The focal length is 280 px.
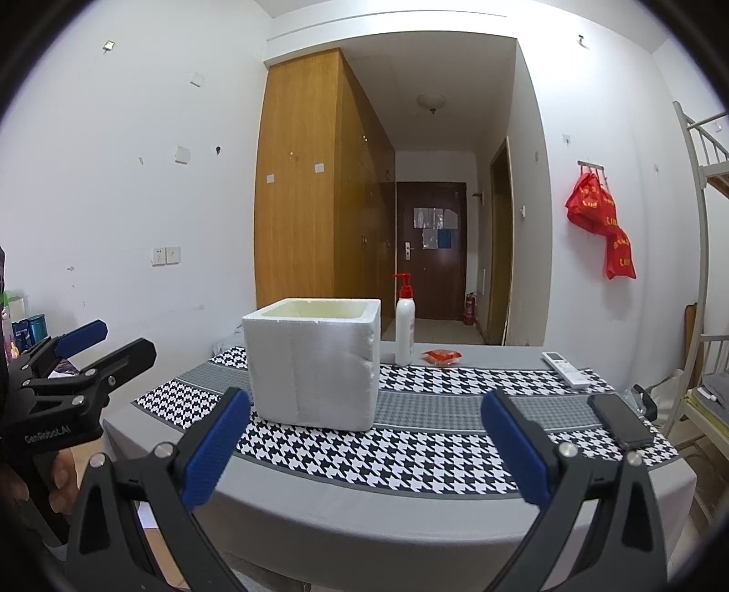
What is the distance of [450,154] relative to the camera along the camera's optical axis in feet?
11.66

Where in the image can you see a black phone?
(622, 419)

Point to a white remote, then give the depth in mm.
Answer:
(567, 369), 477 mm

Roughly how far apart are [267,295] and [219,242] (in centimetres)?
52.3

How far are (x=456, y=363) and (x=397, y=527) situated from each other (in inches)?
17.48

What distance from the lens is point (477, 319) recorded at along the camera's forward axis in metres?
3.55

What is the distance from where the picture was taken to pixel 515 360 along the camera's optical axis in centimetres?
60.2

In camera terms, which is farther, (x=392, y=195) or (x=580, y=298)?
(x=392, y=195)

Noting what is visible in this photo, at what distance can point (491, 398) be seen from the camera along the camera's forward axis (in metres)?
0.10

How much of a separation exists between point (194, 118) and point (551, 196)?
6.497ft

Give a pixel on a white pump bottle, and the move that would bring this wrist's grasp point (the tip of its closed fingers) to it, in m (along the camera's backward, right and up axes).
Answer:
(405, 335), offset (-0.456, 0.084, -0.017)

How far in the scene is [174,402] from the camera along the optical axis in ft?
1.31

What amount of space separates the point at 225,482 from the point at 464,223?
13.403ft

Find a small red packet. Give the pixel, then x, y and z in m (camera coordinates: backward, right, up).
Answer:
(440, 356), at (-0.596, 0.167, -0.103)

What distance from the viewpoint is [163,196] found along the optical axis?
99.0cm

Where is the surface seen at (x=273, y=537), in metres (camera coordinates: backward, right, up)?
(-0.220, -0.101, -0.252)

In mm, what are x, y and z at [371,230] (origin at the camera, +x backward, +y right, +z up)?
(-2562, 61, 747)

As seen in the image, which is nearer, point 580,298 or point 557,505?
point 557,505

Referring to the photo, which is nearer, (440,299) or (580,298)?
(580,298)

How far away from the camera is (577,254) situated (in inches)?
46.85

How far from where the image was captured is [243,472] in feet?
0.88
